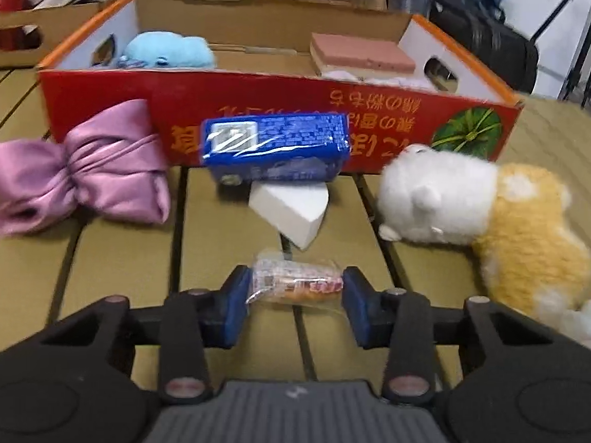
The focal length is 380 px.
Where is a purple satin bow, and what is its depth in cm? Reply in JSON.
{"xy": [108, 167], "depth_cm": 17.7}
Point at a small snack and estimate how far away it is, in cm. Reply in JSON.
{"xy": [279, 280], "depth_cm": 15.0}
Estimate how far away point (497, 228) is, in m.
0.18
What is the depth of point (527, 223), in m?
0.17
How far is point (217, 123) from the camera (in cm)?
18.9
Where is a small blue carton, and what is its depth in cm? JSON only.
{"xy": [293, 146], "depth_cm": 18.9}
